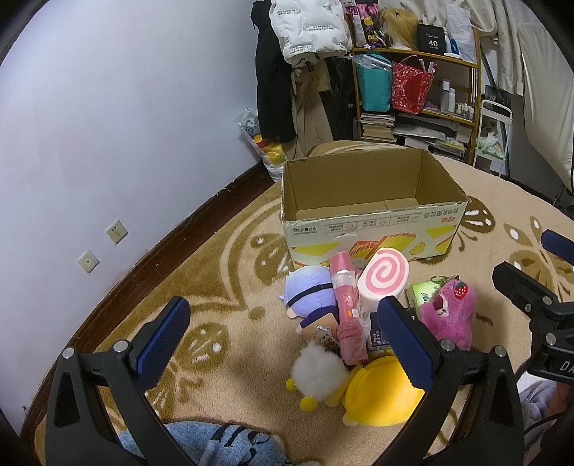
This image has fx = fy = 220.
| distance from camera to the purple plush seen at (310, 292) | 24.7 cm |
| white fluffy ball pixel | (318, 371) |
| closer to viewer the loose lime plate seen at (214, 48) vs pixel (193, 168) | Can't see any loose lime plate |
